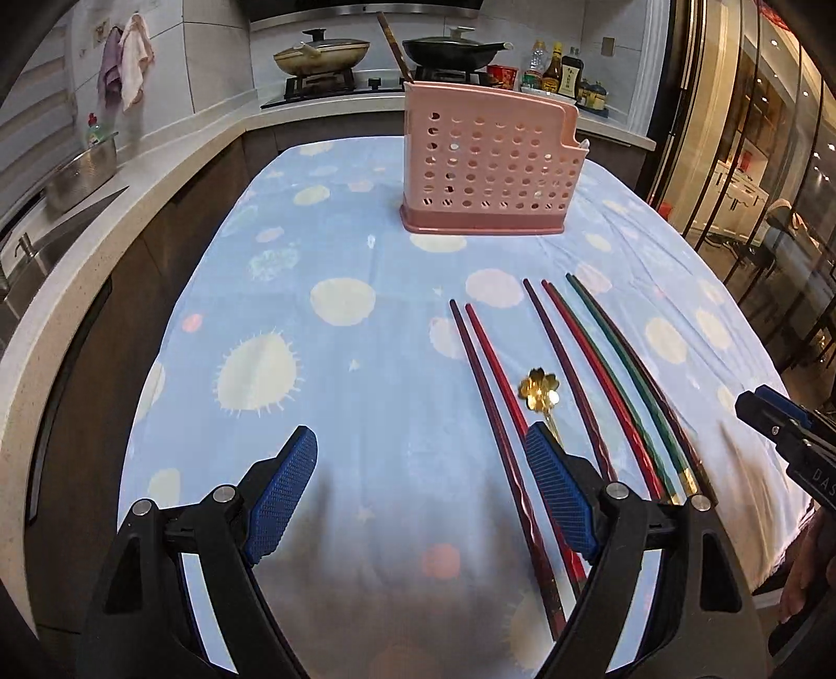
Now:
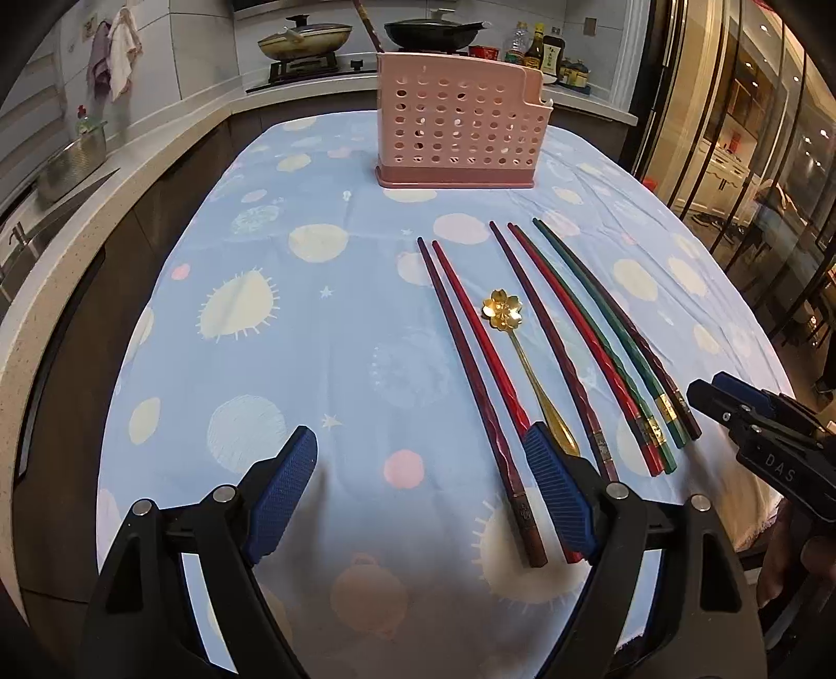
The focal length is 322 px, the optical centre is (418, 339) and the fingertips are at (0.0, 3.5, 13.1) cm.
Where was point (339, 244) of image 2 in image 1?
[366, 305]
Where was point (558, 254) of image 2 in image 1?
[593, 316]
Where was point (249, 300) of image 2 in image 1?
[270, 369]
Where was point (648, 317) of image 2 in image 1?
[677, 383]
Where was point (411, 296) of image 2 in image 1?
[445, 373]
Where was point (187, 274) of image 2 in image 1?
[200, 326]
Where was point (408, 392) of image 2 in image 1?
[444, 482]
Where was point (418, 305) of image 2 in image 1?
[452, 384]
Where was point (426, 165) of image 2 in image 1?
[456, 210]
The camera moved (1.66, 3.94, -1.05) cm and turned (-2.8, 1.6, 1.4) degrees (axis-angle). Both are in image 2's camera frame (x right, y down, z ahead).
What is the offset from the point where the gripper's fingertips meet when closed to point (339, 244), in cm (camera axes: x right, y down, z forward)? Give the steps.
Match in image 1: (366, 305)
Lens distortion: too large to triangulate
Depth ≈ 24.4 cm
Right of the camera ≈ -6.3 cm
Down from the camera ≈ -7.5 cm
From the fingertips = (right, down, depth) − fingertips = (-6.3, -7.5, 24.4) − (0.0, 3.5, 13.1) = (-6.3, -11.0, 11.3) cm
Would the fingertips close on that exact spot? no
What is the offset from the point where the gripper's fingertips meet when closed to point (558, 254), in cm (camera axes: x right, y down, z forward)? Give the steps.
Match in image 1: (593, 316)
Lens distortion: too large to triangulate
Depth ≈ 25.6 cm
Right of the camera ≈ 12.2 cm
Down from the camera ≈ -7.4 cm
From the fingertips = (right, down, depth) − fingertips = (12.2, -7.4, 25.6) − (0.0, 3.5, 13.1) = (12.2, -10.9, 12.5) cm
Would the fingertips close on that exact spot? no
